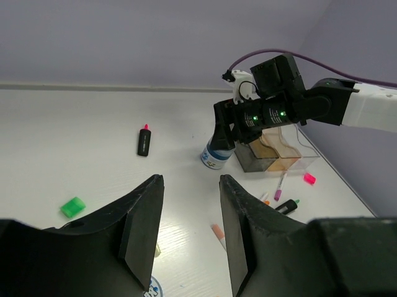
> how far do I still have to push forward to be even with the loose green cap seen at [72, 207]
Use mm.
101
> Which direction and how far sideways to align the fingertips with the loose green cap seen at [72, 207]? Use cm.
left 20.7
